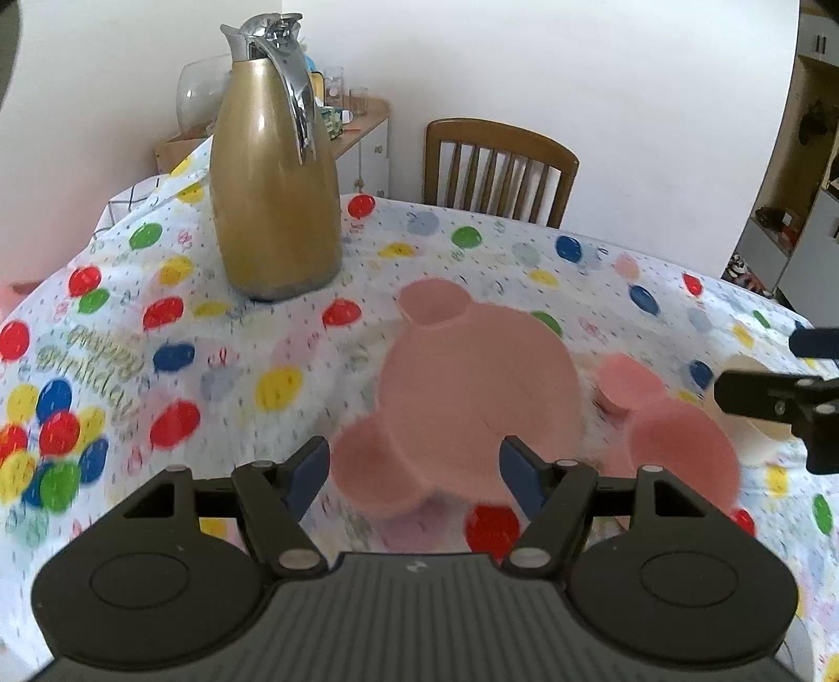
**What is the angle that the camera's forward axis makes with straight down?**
45 deg

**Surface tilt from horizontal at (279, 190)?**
89 deg

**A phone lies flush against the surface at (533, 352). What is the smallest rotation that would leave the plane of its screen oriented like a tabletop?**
32 deg

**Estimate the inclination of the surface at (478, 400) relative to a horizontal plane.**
1 deg

